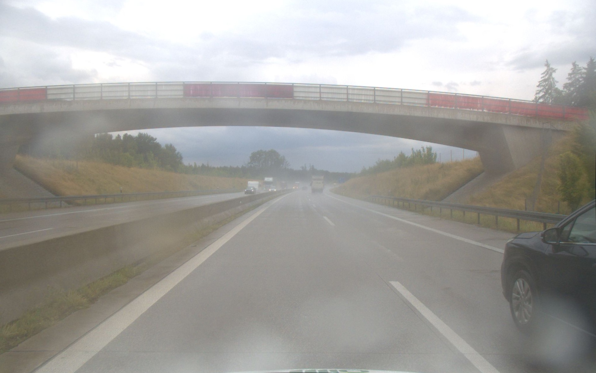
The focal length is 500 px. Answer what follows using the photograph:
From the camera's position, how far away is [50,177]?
44630mm

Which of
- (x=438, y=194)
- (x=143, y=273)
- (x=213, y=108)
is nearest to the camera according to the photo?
(x=143, y=273)

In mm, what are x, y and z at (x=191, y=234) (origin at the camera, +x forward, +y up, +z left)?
(14310, -1383, 3189)

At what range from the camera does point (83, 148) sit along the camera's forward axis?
53.6m

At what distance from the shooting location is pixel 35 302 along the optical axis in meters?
5.72

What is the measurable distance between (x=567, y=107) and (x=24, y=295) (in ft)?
127

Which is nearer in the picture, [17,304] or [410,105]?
[17,304]

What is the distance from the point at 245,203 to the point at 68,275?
22.9 meters

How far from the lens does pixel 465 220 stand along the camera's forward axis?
23.6 metres

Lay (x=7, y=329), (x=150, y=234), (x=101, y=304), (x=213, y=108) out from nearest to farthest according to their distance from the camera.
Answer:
(x=7, y=329) → (x=101, y=304) → (x=150, y=234) → (x=213, y=108)

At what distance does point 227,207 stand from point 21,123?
18.5 m

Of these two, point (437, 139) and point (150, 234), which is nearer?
point (150, 234)

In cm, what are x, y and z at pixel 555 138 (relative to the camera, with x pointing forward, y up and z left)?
(3670, 314, -1850)

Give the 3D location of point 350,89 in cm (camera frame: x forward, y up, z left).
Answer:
(3635, 651, -344)

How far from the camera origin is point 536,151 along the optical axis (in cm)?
3669

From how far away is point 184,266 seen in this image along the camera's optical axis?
31.1 feet

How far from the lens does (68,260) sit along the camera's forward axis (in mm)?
6939

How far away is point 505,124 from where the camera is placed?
36775 mm

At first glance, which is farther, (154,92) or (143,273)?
(154,92)

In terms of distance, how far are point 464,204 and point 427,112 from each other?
7113mm

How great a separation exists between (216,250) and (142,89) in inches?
1082

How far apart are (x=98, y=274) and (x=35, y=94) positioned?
1343 inches

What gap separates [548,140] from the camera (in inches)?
1440
